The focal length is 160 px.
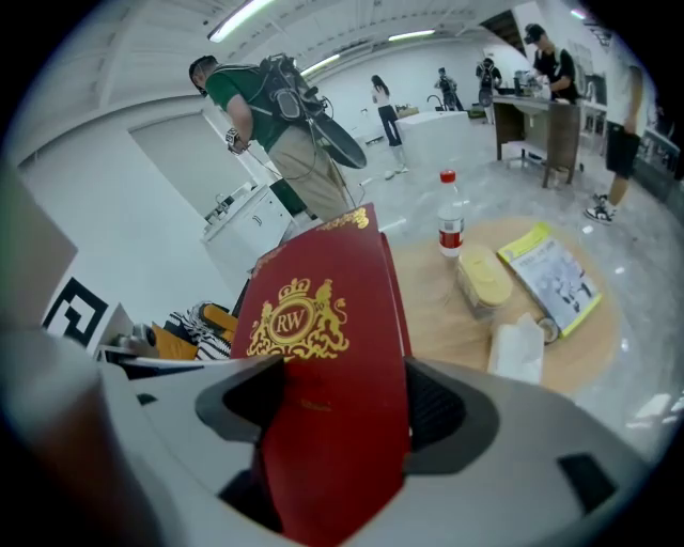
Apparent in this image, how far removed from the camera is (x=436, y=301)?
0.355 metres

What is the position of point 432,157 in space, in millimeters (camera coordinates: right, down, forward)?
(1138, -1539, 1645)

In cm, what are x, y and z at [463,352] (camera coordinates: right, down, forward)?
(24.0, 15.1, 26.4)

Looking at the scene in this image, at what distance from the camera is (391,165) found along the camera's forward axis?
2.206 metres

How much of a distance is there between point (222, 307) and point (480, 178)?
2.468 metres

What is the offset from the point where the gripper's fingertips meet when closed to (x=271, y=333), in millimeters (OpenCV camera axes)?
(-45, -12, 2)

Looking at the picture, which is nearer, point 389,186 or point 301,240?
point 301,240

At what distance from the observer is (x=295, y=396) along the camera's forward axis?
3.13 inches

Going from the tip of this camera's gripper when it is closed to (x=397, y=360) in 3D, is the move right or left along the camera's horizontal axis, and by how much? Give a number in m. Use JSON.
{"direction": "right", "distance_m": 0.032}

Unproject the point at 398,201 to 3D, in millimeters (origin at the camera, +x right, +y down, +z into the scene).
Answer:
(552, -770, 1508)

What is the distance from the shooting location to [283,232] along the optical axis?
197.6 cm

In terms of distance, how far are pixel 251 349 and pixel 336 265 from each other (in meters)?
0.094

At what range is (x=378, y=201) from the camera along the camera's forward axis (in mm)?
1668

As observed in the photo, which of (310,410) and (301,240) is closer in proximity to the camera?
(310,410)

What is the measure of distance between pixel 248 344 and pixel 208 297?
178.4 cm

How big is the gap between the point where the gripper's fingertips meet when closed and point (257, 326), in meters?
0.065

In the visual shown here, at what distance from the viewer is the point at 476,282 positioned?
254mm

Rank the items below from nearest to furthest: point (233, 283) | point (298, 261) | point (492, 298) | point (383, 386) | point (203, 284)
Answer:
1. point (383, 386)
2. point (298, 261)
3. point (492, 298)
4. point (203, 284)
5. point (233, 283)

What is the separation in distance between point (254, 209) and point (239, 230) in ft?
1.182

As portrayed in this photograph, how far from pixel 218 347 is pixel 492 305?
126.5 cm

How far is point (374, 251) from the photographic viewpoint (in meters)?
0.102

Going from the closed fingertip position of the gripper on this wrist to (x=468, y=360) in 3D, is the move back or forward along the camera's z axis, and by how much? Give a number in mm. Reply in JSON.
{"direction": "forward", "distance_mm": 143}

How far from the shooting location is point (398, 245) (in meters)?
1.159

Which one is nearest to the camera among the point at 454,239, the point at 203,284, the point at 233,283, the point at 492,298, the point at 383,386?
the point at 383,386

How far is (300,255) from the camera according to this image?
0.127m

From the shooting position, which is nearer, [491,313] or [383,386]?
[383,386]

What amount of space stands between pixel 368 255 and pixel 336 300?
0.116 ft
